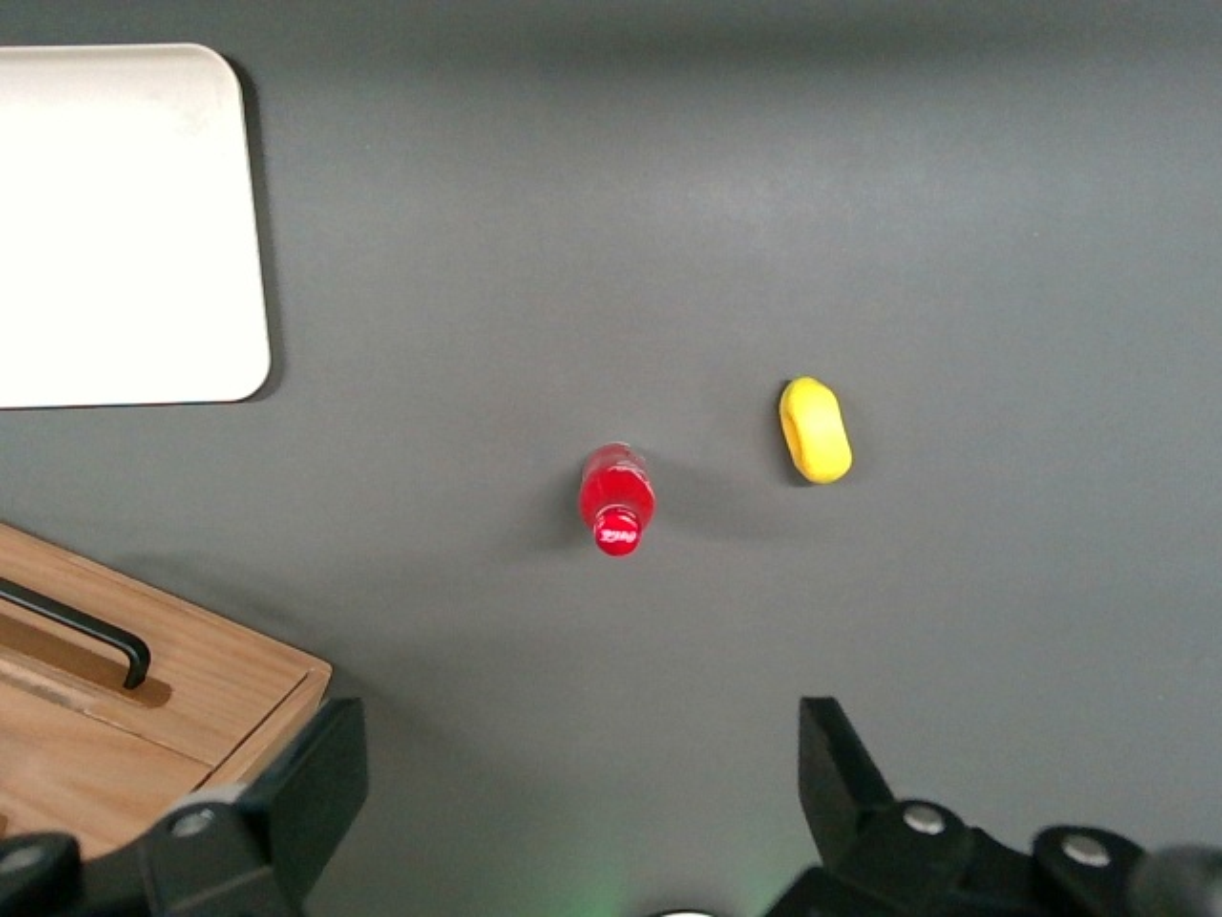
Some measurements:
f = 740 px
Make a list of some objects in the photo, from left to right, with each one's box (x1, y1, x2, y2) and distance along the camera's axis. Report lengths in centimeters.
- white tray: [0, 44, 269, 407]; 57.8 cm
- wooden box: [0, 525, 330, 858]; 47.0 cm
- red bottle: [579, 443, 655, 556]; 49.6 cm
- yellow object: [779, 376, 852, 483]; 57.0 cm

